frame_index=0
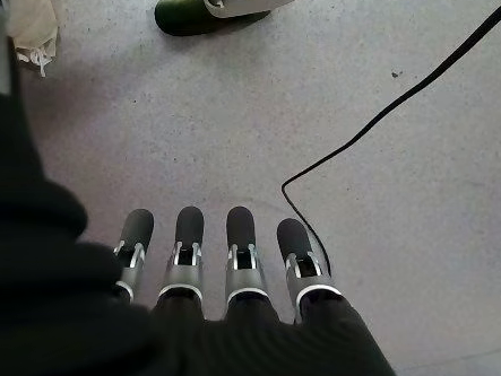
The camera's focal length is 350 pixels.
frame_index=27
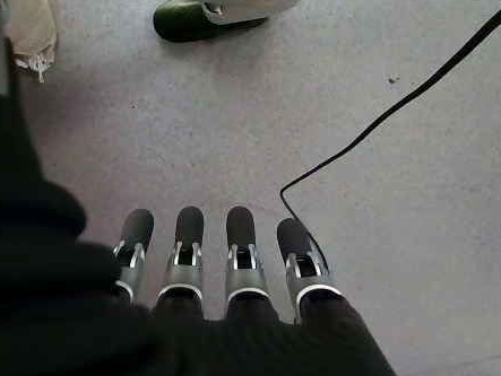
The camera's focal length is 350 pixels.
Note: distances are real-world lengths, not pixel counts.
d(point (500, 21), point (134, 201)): 27.3 inches
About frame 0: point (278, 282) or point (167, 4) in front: point (167, 4)
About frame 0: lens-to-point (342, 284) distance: 30.8 inches
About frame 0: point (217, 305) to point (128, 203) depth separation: 4.2 inches
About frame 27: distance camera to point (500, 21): 24.4 inches
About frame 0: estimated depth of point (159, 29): 21.5 inches
